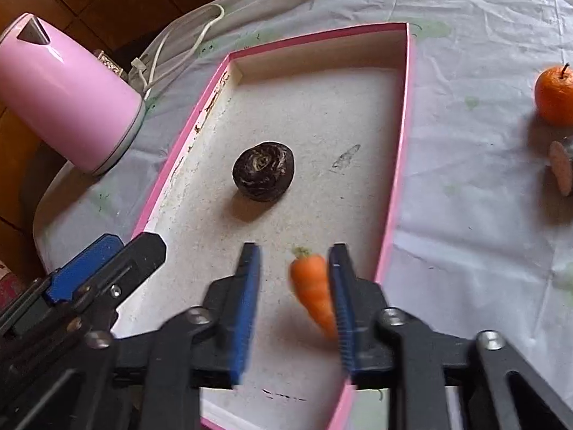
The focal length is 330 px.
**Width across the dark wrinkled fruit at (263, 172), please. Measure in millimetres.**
43 mm

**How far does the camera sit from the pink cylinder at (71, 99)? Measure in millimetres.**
342 mm

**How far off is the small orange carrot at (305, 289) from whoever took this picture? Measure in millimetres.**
153 mm

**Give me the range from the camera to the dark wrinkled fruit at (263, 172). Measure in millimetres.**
219 mm

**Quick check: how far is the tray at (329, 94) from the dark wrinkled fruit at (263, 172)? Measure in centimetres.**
9.2 cm

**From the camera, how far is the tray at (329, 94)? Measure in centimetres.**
26.5 cm

